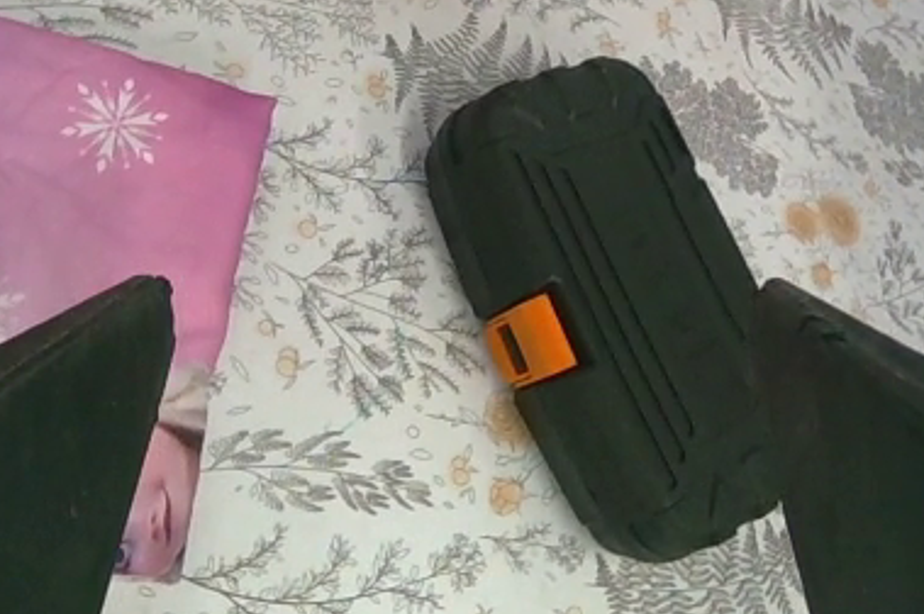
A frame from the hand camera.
Which side of the case at (632,317) do I nudge, right or left, so it ends up closer to the middle of the image?

right

Would making a life-size cutout of the case at (632,317) as large as the plain orange latch really is require scaling it up?

no

Would a photo of the case at (632,317) taken from the same distance as one of the plain orange latch show it larger?

yes

